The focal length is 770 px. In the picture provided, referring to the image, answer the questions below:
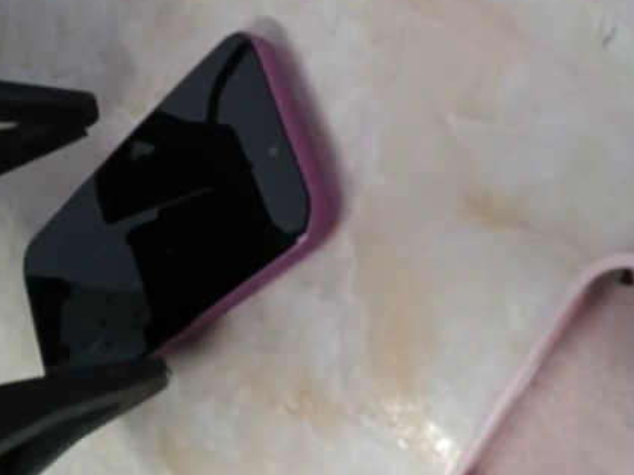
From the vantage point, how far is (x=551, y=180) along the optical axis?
16.7 cm

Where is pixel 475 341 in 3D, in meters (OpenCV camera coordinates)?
(0.037, 0.024, 0.176)

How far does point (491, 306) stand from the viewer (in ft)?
0.573

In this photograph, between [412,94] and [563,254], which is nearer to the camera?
[563,254]

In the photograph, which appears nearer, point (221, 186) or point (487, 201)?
point (487, 201)

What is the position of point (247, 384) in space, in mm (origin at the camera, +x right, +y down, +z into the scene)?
(-20, 43, 223)

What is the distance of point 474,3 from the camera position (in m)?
0.183

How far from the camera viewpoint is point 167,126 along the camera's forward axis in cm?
24.2

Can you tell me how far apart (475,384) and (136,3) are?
18.5 centimetres

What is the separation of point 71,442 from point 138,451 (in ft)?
0.130

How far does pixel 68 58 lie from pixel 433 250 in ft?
0.615

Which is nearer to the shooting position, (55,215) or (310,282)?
(310,282)

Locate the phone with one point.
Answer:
[182,208]

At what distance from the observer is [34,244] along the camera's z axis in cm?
29.4

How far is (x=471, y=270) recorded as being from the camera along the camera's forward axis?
7.04 inches

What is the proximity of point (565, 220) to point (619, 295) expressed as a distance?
0.022m

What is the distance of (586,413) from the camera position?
15.4 cm

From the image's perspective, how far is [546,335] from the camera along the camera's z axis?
15.5cm
